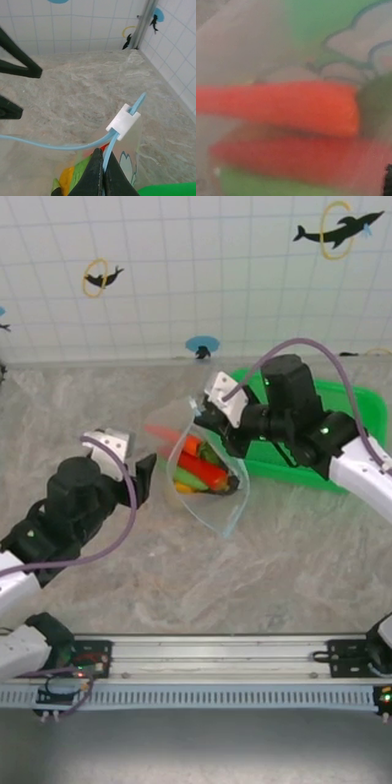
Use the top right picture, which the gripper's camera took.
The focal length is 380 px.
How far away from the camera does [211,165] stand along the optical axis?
0.388 m

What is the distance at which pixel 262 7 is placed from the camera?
577mm

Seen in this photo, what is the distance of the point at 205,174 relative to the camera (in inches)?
15.05

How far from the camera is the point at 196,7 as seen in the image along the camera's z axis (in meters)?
0.555

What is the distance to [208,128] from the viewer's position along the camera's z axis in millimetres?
416

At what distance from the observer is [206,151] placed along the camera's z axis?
399 millimetres
